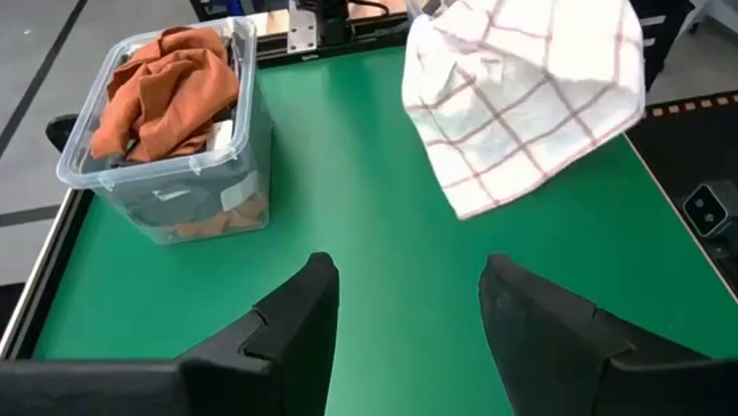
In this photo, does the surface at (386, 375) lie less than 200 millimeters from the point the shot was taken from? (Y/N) N
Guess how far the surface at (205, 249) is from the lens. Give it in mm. 530 millimeters
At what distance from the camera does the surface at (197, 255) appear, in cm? 52.5 centimeters
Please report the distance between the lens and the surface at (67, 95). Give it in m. 2.389 meters
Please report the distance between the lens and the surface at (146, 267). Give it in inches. 20.6 inches
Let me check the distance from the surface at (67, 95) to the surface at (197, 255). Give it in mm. 2490 millimeters
